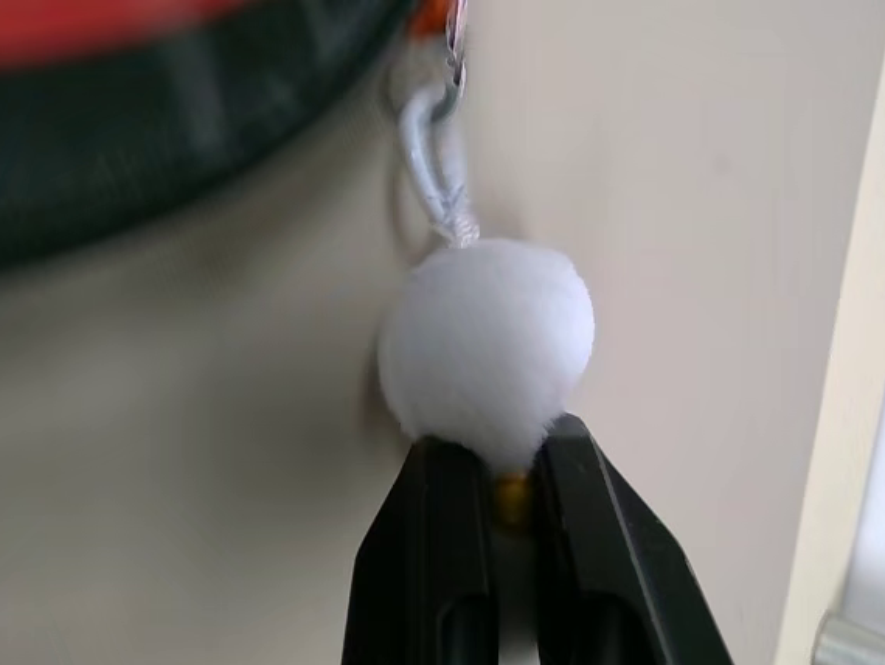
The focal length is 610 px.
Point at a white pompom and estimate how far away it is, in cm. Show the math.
Location: (489, 330)
Opposite edges: (395, 307), (575, 383)
Apparent span = √((575 − 395)² + (383 − 307)²) = 195 px
Actual span ≈ 2.7 cm
Distance from the camera = focal length × actual span / apparent span = 610 × 2.7 / 195 = 8.4 cm
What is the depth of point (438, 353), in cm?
8.0
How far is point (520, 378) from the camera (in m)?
0.076
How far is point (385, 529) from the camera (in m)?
0.069
